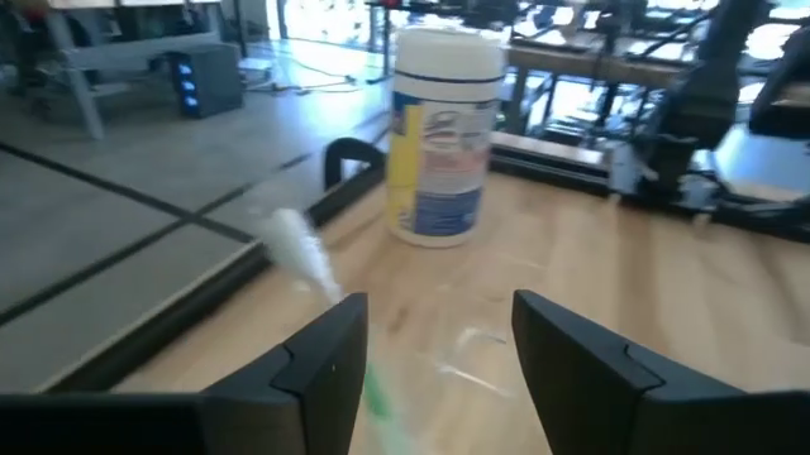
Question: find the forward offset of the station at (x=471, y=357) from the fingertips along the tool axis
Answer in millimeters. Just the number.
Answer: 179

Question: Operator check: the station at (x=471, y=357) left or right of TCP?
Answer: right

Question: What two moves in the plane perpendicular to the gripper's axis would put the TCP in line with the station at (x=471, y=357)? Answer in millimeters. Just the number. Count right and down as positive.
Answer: [41, 152]

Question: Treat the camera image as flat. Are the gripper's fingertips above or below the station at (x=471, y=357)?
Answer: above

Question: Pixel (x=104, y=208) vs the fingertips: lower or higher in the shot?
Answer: higher

